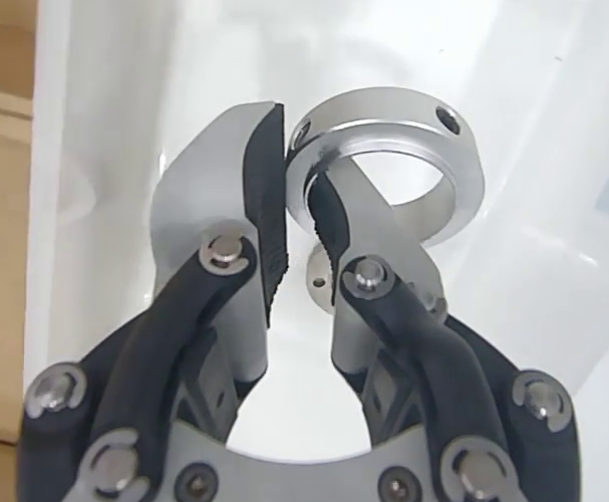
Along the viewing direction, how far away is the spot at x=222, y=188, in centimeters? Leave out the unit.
9.8
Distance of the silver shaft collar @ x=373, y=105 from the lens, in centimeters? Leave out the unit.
11.4
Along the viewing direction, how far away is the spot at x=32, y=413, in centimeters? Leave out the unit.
7.6
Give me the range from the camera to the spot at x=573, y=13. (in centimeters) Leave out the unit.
19.5
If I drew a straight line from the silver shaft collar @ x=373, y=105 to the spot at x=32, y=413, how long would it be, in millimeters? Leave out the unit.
91
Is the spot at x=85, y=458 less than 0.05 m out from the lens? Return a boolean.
False
